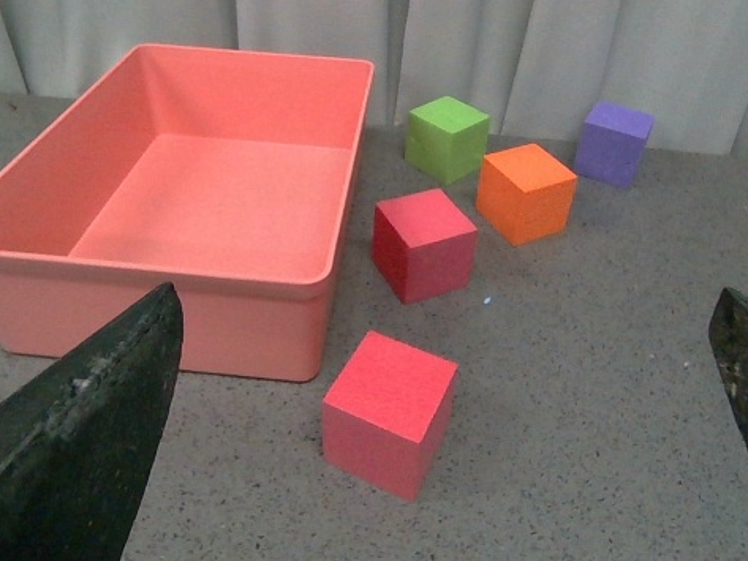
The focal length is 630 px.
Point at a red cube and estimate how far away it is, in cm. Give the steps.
Pixel: (389, 413)
Endpoints: (359, 476), (413, 346)
Size in the image = √((413 − 359)² + (476 − 346)²) = 141 px
Actual size ≈ 8.0 cm
Distance = focal length × actual size ÷ size in the image = 630 × 8.0 ÷ 141 = 35.7 cm
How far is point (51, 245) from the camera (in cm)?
48.7
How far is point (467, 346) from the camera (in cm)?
45.8
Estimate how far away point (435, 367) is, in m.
0.366
